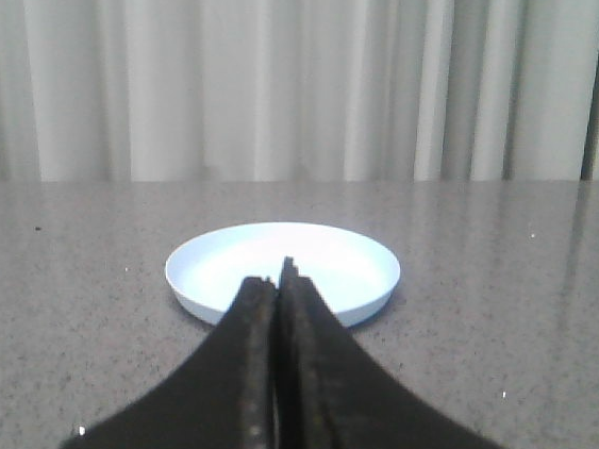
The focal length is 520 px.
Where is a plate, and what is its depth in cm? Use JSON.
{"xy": [353, 270], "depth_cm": 43.9}
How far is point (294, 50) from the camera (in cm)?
70.9
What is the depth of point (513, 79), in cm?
75.8
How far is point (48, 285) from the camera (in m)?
0.421
